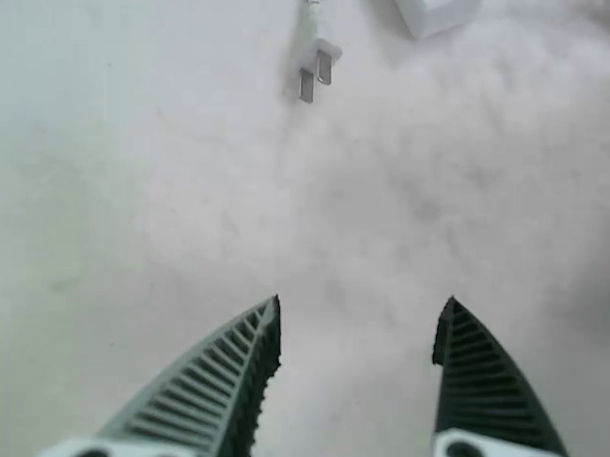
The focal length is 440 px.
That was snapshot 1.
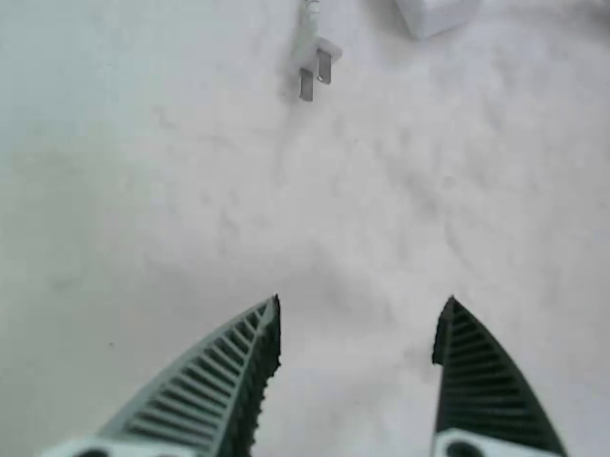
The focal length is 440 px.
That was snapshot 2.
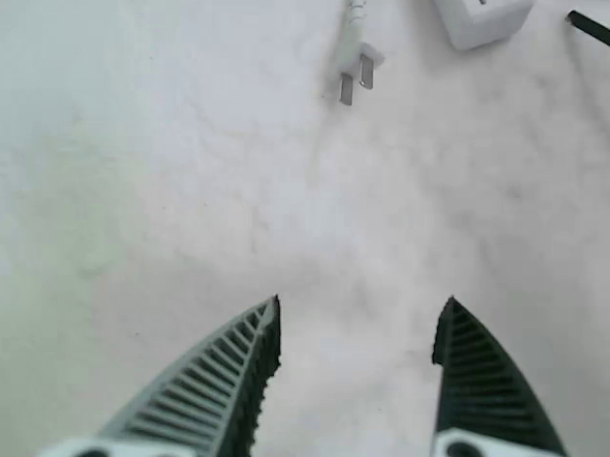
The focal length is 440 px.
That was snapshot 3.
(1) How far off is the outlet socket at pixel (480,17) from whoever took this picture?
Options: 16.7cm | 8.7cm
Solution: 16.7cm
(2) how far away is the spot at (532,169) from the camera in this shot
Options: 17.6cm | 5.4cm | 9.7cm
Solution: 17.6cm
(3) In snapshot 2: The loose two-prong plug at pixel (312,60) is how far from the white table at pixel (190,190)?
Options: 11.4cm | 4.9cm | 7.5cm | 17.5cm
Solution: 7.5cm
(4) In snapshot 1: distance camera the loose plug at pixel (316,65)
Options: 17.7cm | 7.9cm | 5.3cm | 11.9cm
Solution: 17.7cm
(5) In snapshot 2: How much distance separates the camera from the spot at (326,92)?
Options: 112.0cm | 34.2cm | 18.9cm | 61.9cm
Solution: 18.9cm
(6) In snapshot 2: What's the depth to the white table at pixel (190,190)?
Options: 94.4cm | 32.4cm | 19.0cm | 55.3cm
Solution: 19.0cm
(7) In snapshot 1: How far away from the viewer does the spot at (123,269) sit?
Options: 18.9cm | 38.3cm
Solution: 18.9cm
